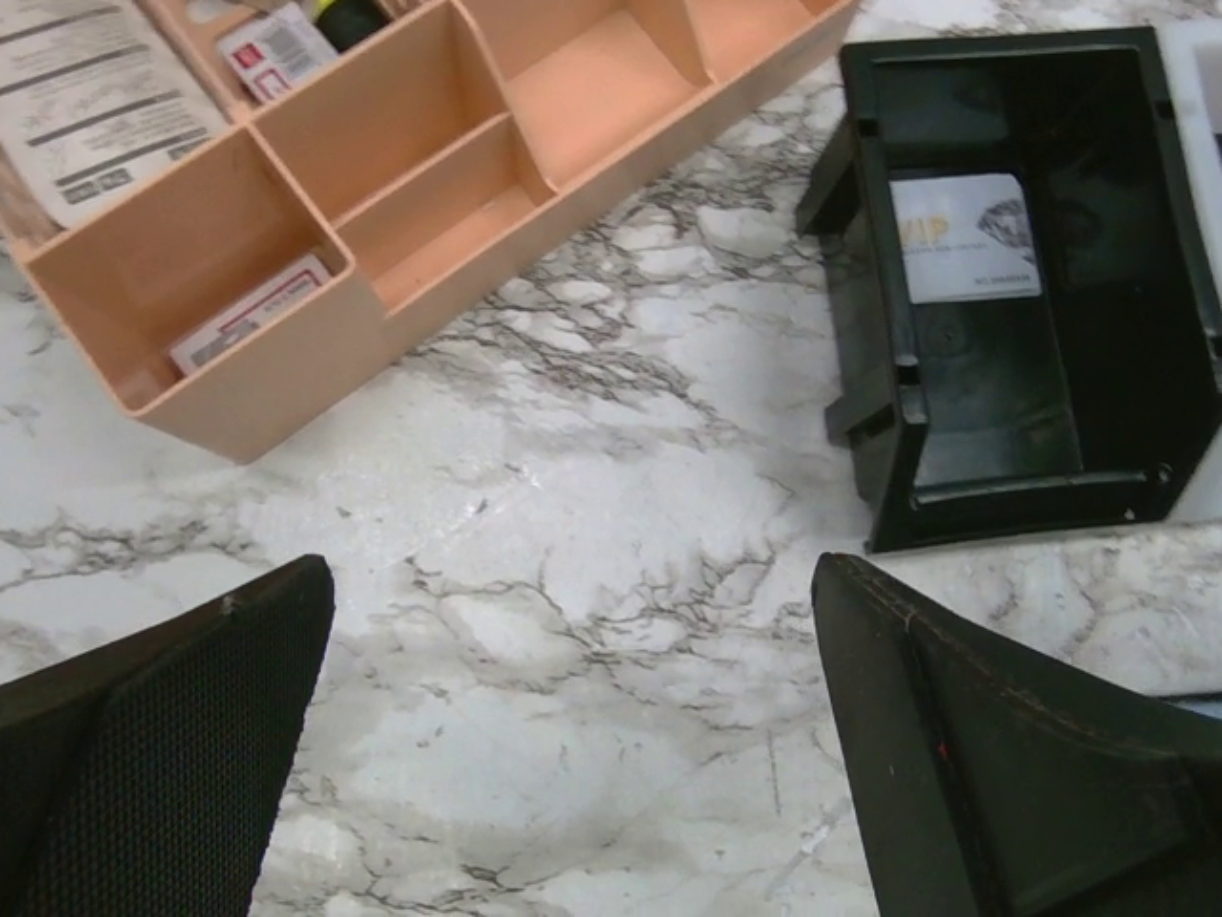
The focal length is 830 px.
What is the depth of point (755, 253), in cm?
36.1
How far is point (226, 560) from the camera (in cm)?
32.8
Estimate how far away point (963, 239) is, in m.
0.36
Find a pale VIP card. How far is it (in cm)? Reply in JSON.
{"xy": [961, 211], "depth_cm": 36.4}
